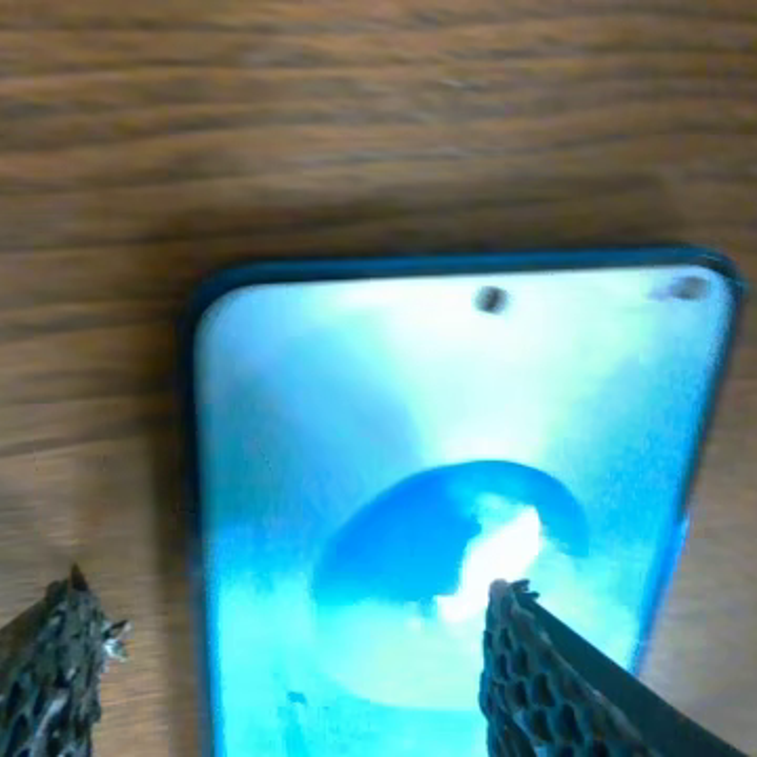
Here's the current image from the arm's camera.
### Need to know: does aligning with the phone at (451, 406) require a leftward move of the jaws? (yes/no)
No.

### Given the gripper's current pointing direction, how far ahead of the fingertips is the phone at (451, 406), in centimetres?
Something like 0.7cm.

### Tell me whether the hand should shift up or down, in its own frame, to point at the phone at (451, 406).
Shift up.

